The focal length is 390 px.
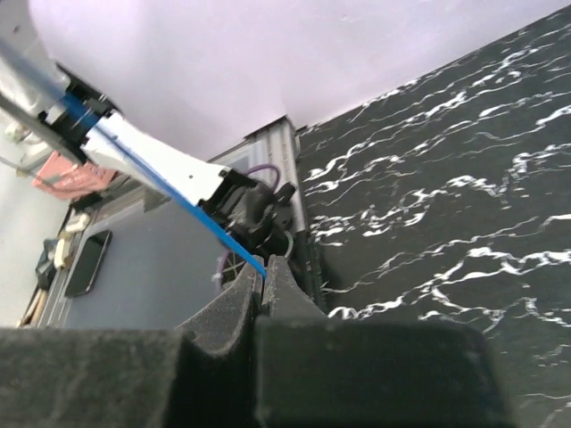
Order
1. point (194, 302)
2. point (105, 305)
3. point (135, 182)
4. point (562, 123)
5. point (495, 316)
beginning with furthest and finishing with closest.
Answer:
point (135, 182) > point (105, 305) > point (194, 302) > point (562, 123) > point (495, 316)

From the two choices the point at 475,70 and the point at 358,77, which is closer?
the point at 475,70

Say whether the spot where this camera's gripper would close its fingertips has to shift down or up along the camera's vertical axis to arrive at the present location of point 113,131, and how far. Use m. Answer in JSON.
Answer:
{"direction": "up", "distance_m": 0.123}

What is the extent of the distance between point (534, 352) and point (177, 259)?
0.524 m

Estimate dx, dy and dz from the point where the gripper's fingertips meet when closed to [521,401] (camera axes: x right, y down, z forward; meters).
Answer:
(0.205, 0.138, 0.169)

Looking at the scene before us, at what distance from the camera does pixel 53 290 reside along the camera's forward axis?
0.800m

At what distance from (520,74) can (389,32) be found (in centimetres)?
21.9

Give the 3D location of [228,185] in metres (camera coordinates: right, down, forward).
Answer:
(-0.067, -0.034, 0.458)

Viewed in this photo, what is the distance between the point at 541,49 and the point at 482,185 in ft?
0.834

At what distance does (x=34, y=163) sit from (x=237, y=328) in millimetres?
1367

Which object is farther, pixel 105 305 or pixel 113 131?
pixel 105 305

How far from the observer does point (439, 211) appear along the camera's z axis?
469 mm

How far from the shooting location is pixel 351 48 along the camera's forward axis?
66.5 cm

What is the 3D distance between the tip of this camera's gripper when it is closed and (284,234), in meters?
0.348

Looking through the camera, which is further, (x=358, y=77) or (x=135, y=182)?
(x=135, y=182)

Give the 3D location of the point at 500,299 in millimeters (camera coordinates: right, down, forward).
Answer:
(211, 84, 376)

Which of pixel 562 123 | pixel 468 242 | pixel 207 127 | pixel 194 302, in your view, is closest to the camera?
pixel 468 242

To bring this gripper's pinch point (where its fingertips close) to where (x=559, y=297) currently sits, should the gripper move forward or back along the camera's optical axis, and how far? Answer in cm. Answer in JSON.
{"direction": "forward", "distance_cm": 20.3}

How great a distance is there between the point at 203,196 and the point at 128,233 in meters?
0.420

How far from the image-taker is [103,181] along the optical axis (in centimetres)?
89.1

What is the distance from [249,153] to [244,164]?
0.026 metres

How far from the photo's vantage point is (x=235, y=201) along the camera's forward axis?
17.74 inches

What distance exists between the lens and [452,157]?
50.9 cm

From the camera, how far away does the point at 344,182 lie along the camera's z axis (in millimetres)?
579

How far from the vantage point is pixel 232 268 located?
0.580 m

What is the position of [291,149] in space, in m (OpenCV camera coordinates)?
(0.010, -0.116, 0.697)

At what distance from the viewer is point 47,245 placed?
232.0cm
